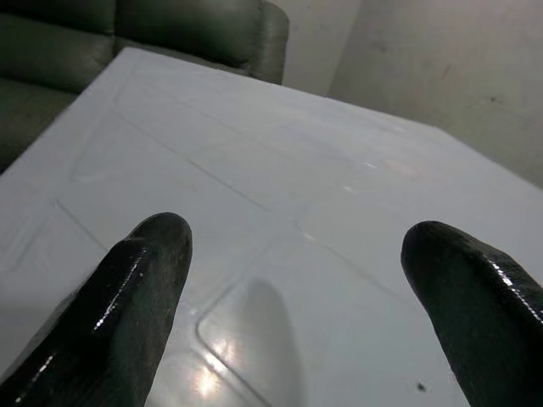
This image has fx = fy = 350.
So how far away from us is the spot at pixel (370, 298) in this picture? 195 mm
Estimate the distance between the camera and the spot at pixel (62, 180). 208 mm
Find the depth of the spot at pixel (112, 227). 182 mm
Which sits closer to the camera, the spot at pixel (494, 285) or the spot at pixel (308, 175), in this frame? The spot at pixel (494, 285)
Tell me how far it is between the spot at pixel (308, 175) and the spot at pixel (112, 227). 200 mm
Quick one: the spot at pixel (79, 165) or the spot at pixel (499, 64), which is farther out from the camera? The spot at pixel (499, 64)
How far from the spot at pixel (494, 285) is the spot at pixel (79, 165)? 241 mm
